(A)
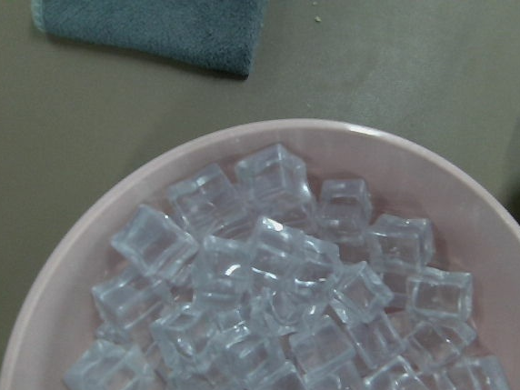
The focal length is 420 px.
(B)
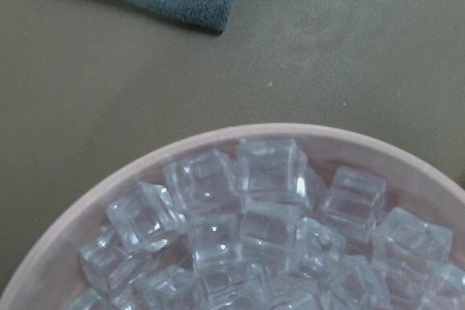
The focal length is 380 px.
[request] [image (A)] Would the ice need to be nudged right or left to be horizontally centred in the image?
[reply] Right
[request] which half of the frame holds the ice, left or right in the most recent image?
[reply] Left
